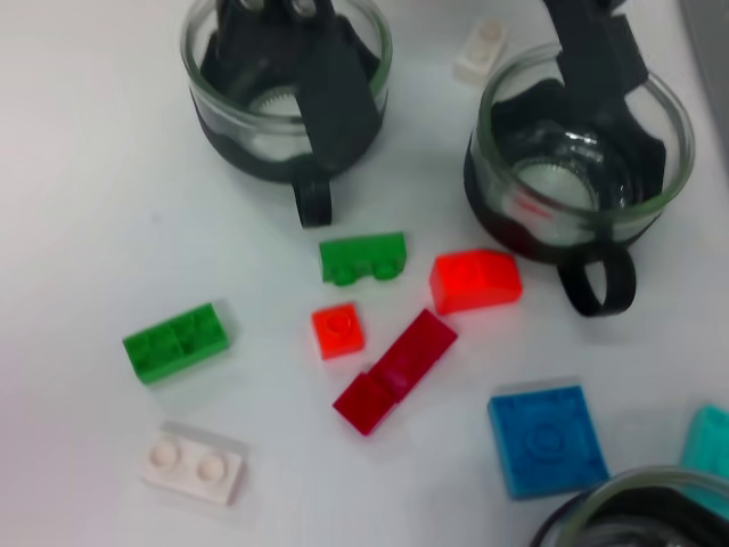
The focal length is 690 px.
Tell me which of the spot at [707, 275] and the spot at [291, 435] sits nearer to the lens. the spot at [291, 435]
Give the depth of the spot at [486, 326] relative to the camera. approx. 25.9 cm
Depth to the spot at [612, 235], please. approx. 23.4 cm
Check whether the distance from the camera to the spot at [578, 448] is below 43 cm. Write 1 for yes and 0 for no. 1
